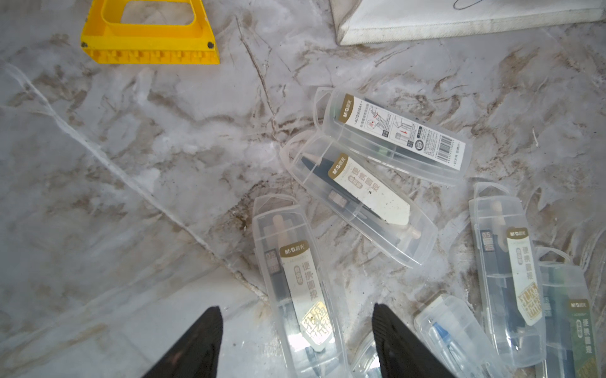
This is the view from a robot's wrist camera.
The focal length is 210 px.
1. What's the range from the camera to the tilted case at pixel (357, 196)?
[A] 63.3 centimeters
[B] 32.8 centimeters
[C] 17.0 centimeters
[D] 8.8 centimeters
C
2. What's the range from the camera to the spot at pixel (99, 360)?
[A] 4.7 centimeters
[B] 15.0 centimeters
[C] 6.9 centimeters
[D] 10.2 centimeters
B
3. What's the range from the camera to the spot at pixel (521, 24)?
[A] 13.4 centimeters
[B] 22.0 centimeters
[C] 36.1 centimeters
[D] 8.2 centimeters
B
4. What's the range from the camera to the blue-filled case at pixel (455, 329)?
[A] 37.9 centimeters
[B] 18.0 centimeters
B
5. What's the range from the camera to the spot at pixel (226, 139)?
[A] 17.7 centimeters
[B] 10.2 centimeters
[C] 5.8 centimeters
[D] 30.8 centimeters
A
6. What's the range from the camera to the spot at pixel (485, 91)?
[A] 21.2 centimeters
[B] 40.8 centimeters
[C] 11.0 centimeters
A
